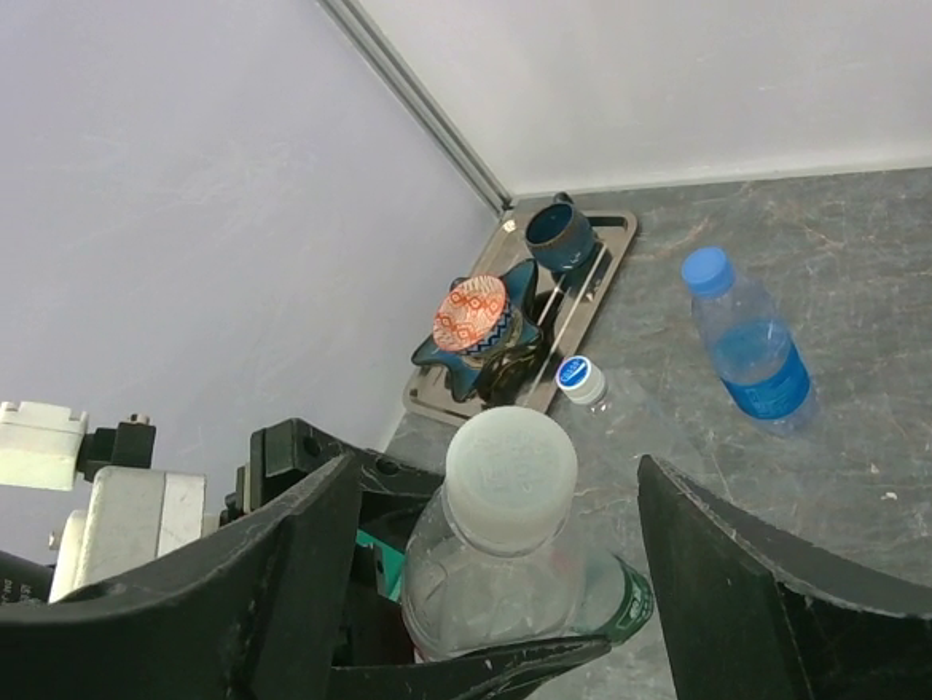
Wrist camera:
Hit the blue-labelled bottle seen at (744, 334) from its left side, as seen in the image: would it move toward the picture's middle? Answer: no
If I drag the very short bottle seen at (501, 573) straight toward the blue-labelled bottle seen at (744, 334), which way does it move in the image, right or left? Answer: right
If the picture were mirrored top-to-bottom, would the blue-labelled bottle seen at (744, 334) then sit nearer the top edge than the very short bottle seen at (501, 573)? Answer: no
